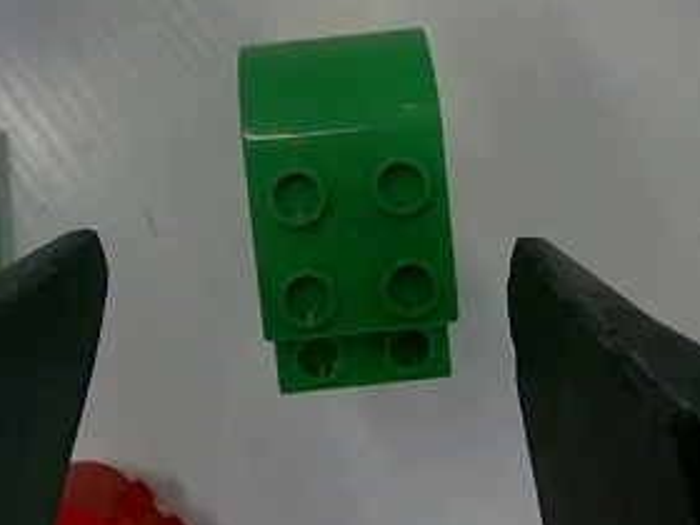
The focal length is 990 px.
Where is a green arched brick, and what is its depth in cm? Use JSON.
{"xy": [348, 193], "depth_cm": 15.5}
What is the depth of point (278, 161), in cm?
15.5
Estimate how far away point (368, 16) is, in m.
0.301
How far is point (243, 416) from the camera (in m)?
0.314
